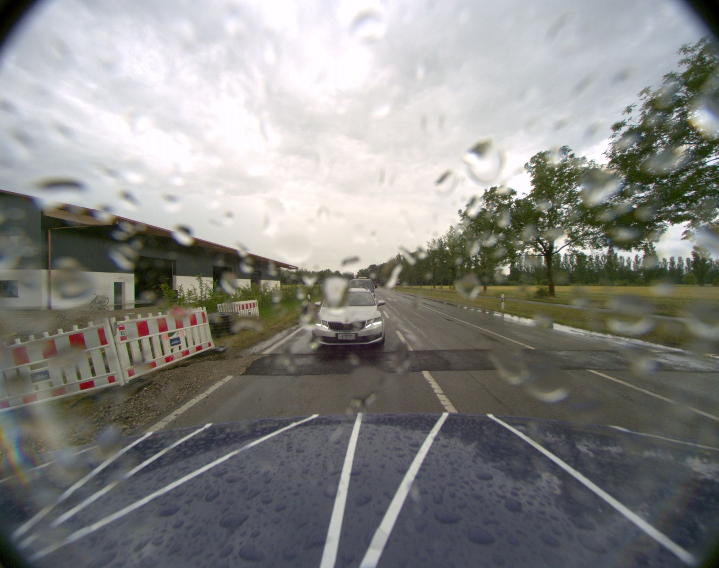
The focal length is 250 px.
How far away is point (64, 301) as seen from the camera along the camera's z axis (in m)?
20.1

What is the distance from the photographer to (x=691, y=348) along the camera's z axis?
645cm

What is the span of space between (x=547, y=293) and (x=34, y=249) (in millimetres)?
43150

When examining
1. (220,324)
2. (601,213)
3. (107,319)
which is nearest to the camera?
(220,324)

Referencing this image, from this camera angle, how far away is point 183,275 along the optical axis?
3348 centimetres

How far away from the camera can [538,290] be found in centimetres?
2591

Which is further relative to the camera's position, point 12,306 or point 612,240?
point 12,306

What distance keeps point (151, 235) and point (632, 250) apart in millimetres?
41952

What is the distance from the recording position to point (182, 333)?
5144 mm

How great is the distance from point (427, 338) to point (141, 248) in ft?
107

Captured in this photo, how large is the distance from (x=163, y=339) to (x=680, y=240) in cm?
2388

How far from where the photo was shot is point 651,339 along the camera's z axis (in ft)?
25.0

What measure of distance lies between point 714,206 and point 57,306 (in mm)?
40829

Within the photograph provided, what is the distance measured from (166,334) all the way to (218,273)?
7988 cm

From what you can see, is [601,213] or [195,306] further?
[601,213]

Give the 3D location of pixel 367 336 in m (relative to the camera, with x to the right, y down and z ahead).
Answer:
(0.15, 1.10, 5.64)

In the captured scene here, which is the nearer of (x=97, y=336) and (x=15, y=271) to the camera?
(x=97, y=336)

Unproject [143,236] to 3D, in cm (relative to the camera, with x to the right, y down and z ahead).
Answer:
(-2352, -547, 2734)

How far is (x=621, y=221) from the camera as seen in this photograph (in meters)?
13.2

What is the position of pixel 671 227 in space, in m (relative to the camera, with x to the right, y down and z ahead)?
(15.37, -2.92, 12.48)

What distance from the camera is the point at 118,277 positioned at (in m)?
24.5

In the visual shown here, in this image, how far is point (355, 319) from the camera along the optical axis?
19.3ft

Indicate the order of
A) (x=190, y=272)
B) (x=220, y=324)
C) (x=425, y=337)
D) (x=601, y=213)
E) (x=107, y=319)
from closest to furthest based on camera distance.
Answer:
(x=425, y=337), (x=220, y=324), (x=107, y=319), (x=601, y=213), (x=190, y=272)
